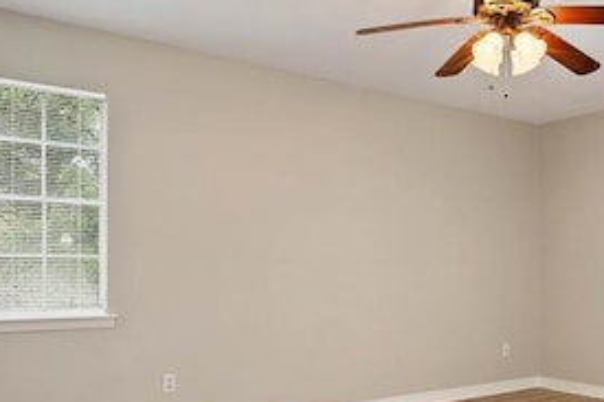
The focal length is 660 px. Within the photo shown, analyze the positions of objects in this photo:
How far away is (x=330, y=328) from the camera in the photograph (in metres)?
5.24

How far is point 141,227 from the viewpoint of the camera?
4.70 m

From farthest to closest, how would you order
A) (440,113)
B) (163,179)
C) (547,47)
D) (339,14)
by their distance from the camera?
(440,113) > (163,179) > (339,14) > (547,47)

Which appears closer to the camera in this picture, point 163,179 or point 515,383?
point 163,179

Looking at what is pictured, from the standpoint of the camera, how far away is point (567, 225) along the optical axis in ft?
19.9

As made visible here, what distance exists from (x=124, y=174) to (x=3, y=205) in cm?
68

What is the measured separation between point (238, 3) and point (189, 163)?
4.10 feet

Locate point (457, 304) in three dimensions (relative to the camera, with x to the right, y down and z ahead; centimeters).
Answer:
(141, 93, 585)

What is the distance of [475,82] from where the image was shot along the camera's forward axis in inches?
207

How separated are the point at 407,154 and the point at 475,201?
85cm

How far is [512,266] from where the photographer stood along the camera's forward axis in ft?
20.3

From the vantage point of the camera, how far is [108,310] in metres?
4.57

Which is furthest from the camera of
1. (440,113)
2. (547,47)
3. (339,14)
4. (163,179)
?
(440,113)

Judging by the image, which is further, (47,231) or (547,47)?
(47,231)

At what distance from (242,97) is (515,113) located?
256 cm

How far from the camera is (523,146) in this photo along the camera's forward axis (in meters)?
6.40

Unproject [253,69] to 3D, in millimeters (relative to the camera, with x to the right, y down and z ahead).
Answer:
(-297, -928, 5185)

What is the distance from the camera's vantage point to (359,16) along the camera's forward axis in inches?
161

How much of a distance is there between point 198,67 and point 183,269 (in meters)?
1.39

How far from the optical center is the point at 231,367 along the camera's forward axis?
485 centimetres

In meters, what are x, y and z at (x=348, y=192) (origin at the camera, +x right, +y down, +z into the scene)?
(0.39, -0.06, 5.45)

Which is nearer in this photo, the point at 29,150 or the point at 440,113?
the point at 29,150

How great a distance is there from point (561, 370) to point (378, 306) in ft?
6.78
